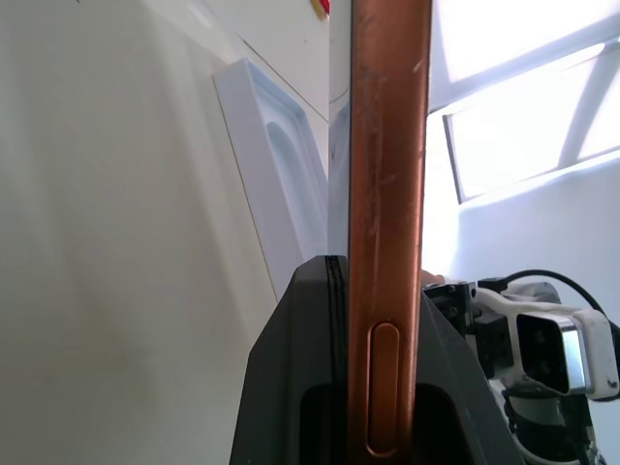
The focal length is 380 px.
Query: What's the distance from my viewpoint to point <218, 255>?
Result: Point <218, 255> sits about 177mm away.
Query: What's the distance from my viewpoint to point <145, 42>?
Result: Point <145, 42> sits about 182mm away.
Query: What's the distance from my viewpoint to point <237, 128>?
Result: Point <237, 128> sits about 229mm away.
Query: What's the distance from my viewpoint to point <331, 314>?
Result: Point <331, 314> sits about 70mm away.
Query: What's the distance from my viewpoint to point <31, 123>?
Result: Point <31, 123> sits about 112mm away.
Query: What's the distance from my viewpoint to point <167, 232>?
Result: Point <167, 232> sits about 149mm away.
